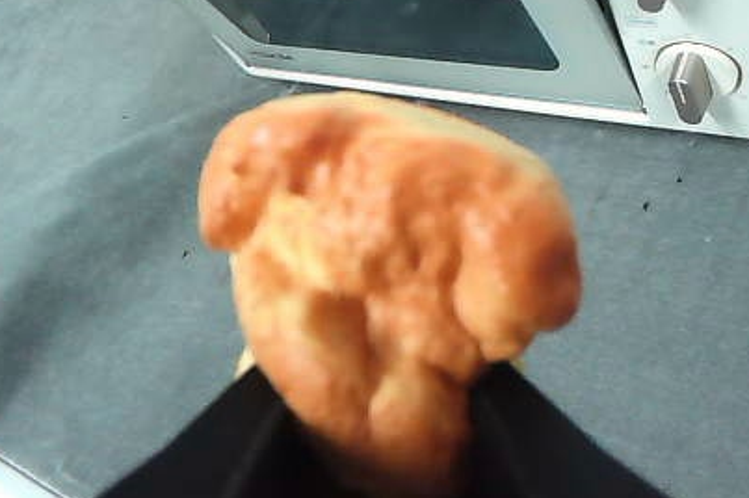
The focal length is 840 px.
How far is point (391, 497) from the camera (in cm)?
9.2
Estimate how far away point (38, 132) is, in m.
0.730
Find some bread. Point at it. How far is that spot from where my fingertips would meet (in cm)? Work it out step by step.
Where the fingertips would meet: pixel (382, 350), depth ~ 12.3 cm
Bread: pixel (389, 266), depth ~ 8.9 cm
Forward = object depth - fingertip depth = 8.9 - 12.3 = -3.4 cm
Right of the fingertips ~ 0.0 cm
Down from the fingertips ~ -1.7 cm
Distance = sqrt(forward**2 + right**2 + down**2) = sqrt((-3.4)**2 + 0.0**2 + (-1.7)**2) = 3.8 cm
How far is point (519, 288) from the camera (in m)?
0.088
